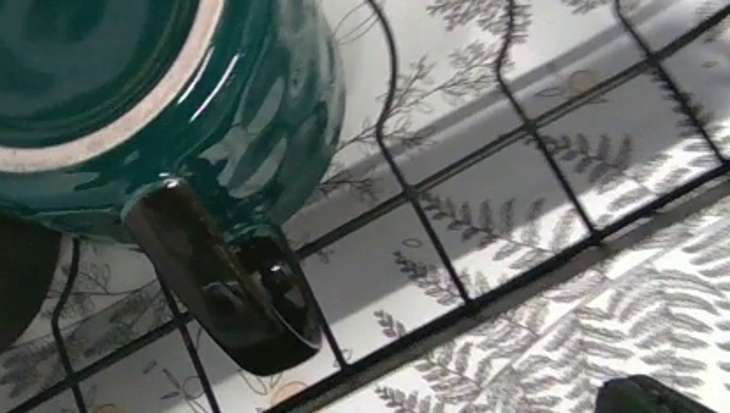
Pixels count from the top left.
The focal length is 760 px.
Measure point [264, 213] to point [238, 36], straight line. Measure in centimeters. A straight line from point [264, 213] to point [238, 36] would be 6.5 centimetres long.
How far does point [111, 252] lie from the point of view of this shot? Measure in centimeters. From the lens, point [111, 252] is about 23.4 centimetres away.
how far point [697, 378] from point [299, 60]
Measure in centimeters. The distance separating point [697, 378] and point [299, 60] is roughly 14.0 centimetres.
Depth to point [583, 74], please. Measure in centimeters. The distance from the camera to point [583, 74] is 23.2 centimetres.
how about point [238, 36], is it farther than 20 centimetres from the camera no
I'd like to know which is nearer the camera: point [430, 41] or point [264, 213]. Comparing how far point [430, 41] and point [264, 213] are from the camera, the nearer is point [264, 213].
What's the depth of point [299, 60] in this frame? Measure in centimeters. The estimated depth of point [299, 60] from the camera is 15.7 centimetres.
